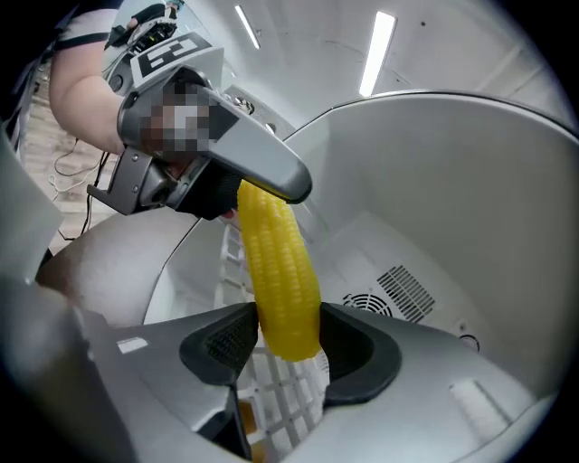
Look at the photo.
Of the point at x=298, y=269 and the point at x=251, y=204, which is a longer way from the camera?
The point at x=251, y=204 sits farther back.
I'd like the distance from the camera to the point at x=232, y=182.
It's roughly 12.4 cm from the lens.
Can you tell how far the point at x=317, y=344 is from the camera?
8.5 cm from the camera.
How much extra depth does the point at x=189, y=282 have over the point at x=358, y=145?
by 7.6 cm
Could you estimate how far the point at x=362, y=240 is from the camera?
I'd say 25.0 cm.
